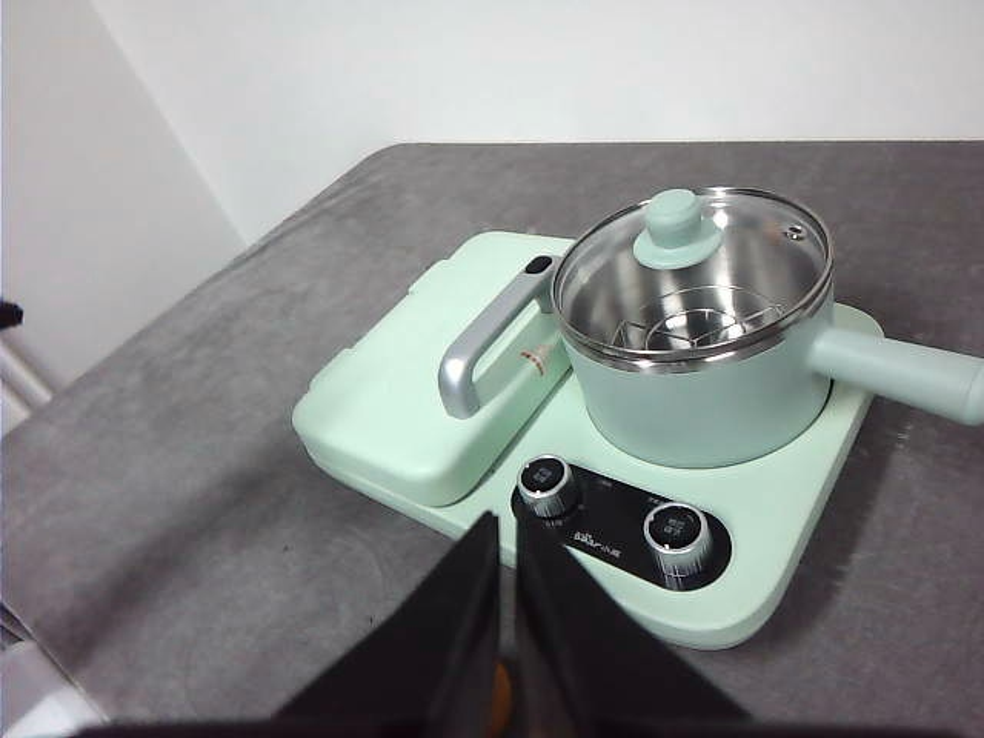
Report the depth value at the pot located at x=700, y=392.
A. 651 mm B. 365 mm C. 115 mm D. 205 mm
-> B. 365 mm
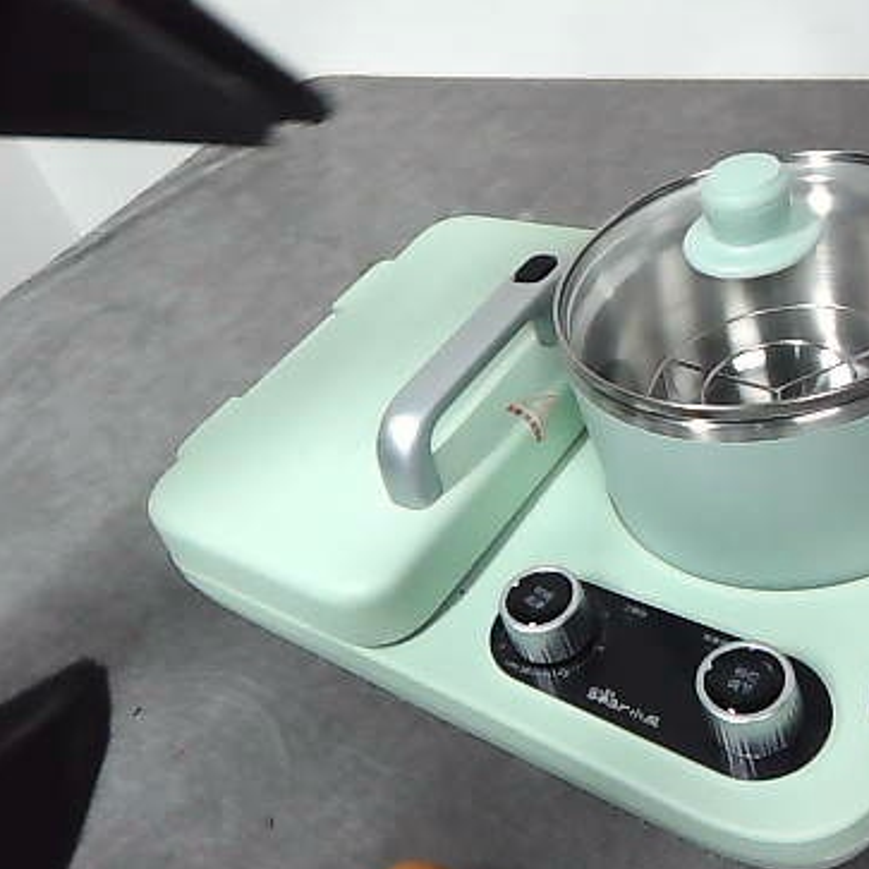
Report the depth value at the lid located at x=774, y=286.
A. 393 mm B. 213 mm
-> A. 393 mm
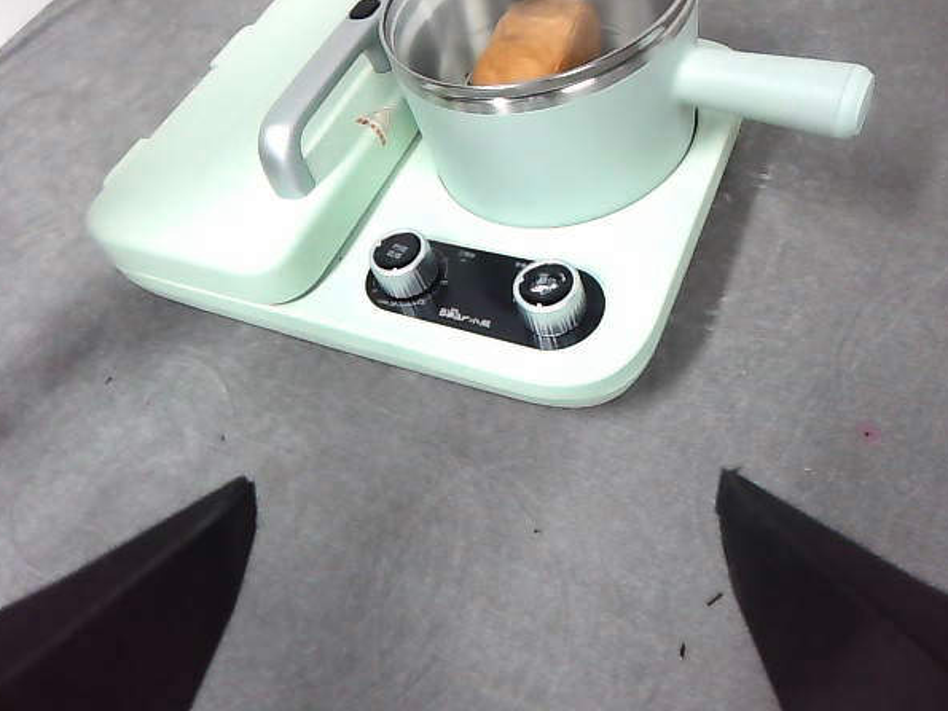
Report the depth value at the lid located at x=537, y=0.
A. 360 mm B. 175 mm C. 741 mm
-> A. 360 mm
